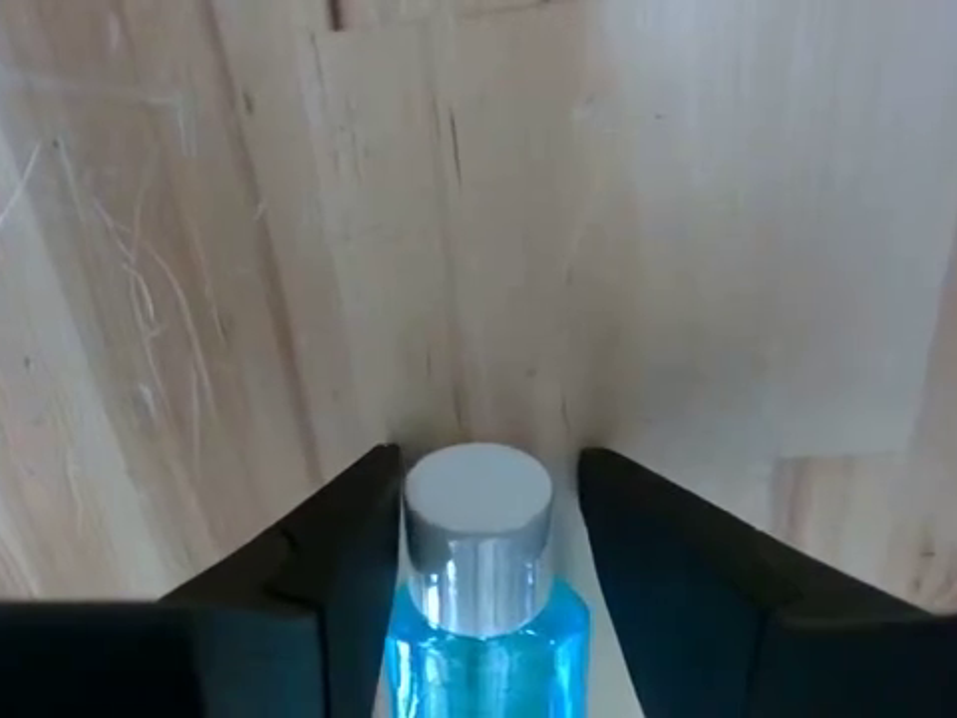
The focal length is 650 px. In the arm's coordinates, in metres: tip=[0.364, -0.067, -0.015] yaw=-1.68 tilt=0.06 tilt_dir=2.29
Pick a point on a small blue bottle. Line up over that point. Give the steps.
Small blue bottle: pixel (483, 629)
Where the gripper would land: (495, 473)
Gap right in the image ≈ -0.003 m
Gap up in the image ≈ -0.010 m
Image right, in the arm's axes = (cos(yaw), sin(yaw)) = (cos(-1.68), sin(-1.68)) = (-0.109, -0.994)
Image up, in the arm's axes = (-sin(yaw), cos(yaw)) = (0.994, -0.109)
Move = gap right × image right + gap up × image up = -0.003 × (-0.109, -0.994) + (-0.010) × (0.994, -0.109) = (-0.010, 0.004) m
New position = tip + move = (0.364, -0.067) + (-0.010, 0.004) = (0.354, -0.063) m
Length of the move = √((-0.010)² + 0.004²) = 0.011 m
Lined up to begin with (within 0.02 m)? 0.011 < 0.02, so yes
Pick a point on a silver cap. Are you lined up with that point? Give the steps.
Silver cap: pixel (477, 517)
Where the gripper would land: (495, 473)
Gap right in the image ≈ -0.004 m
Gap up in the image ≈ 0.007 m (measured parallel to the ground, though from here the point appears below the landing spot)
Image right, in the arm's axes = (cos(yaw), sin(yaw)) = (cos(-1.68), sin(-1.68)) = (-0.109, -0.994)
Image up, in the arm's axes = (-sin(yaw), cos(yaw)) = (0.994, -0.109)
Move = gap right × image right + gap up × image up = -0.004 × (-0.109, -0.994) + 0.007 × (0.994, -0.109) = (0.007, 0.003) m
New position = tip + move = (0.364, -0.067) + (0.007, 0.003) = (0.371, -0.064) m
Length of the move = √(0.007² + 0.003²) = 0.008 m
Lined up (within 0.02 m)? 0.008 < 0.02, so yes
